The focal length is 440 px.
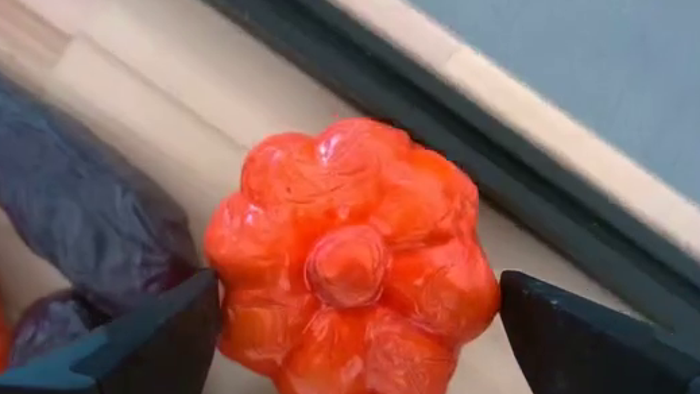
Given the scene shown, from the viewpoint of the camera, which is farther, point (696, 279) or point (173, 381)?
point (696, 279)

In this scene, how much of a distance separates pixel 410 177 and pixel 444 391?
5.3 centimetres

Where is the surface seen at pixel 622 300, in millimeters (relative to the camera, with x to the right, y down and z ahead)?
(95, 36, 157)

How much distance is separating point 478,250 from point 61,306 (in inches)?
4.79

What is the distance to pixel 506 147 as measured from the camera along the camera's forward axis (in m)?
0.149

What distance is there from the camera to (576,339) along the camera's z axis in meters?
0.081

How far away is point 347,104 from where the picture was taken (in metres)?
0.160

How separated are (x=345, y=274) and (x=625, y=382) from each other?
0.054 metres

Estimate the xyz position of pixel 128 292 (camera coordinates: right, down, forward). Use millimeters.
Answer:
(-64, 28, 123)

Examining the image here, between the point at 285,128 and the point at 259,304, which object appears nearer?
the point at 259,304

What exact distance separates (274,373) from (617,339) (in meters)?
0.073

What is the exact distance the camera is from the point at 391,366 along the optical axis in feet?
0.335

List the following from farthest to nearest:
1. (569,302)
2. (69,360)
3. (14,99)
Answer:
1. (14,99)
2. (569,302)
3. (69,360)

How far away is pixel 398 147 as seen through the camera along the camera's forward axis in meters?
0.113

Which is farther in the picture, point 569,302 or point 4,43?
point 4,43

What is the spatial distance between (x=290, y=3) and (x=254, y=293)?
103 mm

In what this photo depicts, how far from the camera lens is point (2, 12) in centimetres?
16.1

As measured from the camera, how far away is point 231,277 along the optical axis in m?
0.103

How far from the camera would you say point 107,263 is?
0.402 feet

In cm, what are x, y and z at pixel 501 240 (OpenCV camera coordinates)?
(5.3, 1.6, 15.9)

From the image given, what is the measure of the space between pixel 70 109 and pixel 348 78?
0.105 metres

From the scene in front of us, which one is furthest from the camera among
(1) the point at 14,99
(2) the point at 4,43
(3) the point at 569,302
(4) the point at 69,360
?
(2) the point at 4,43

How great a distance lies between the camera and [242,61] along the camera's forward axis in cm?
16.2
